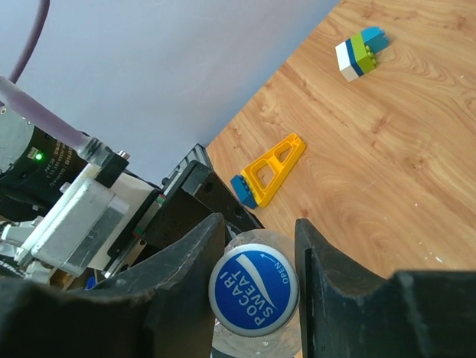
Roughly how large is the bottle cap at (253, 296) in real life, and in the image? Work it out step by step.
Real size ≈ 2.8 cm
Endpoints: (253, 244), (253, 336)
Size in the image = 336 − 244 = 92 px
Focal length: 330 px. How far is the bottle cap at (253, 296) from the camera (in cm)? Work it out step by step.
Distance from the camera = focal length × real size / size in the image = 330 × 2.8 / 92 = 10.0 cm
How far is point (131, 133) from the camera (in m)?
0.713
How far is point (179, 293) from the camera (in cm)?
7.9
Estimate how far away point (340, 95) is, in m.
0.556
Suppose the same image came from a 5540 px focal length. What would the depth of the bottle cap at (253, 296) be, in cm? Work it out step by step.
Distance from the camera = focal length × real size / size in the image = 5540 × 2.8 / 92 = 168.6 cm
